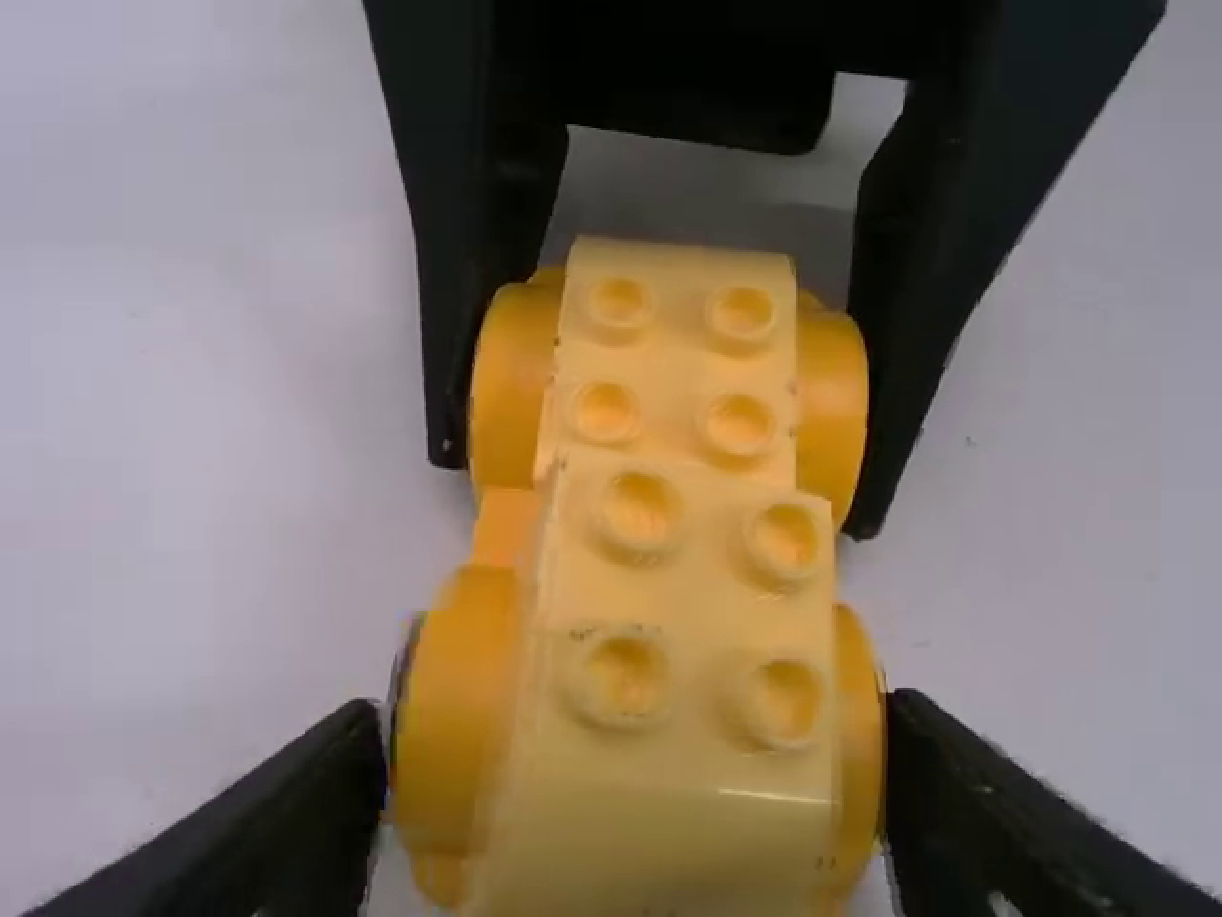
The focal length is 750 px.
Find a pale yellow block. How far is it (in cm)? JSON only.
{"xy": [676, 335], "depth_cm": 9.9}
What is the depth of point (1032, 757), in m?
0.12
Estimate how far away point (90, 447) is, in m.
0.14
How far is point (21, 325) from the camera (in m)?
0.15
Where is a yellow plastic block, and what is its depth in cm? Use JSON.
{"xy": [669, 784], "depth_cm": 7.0}
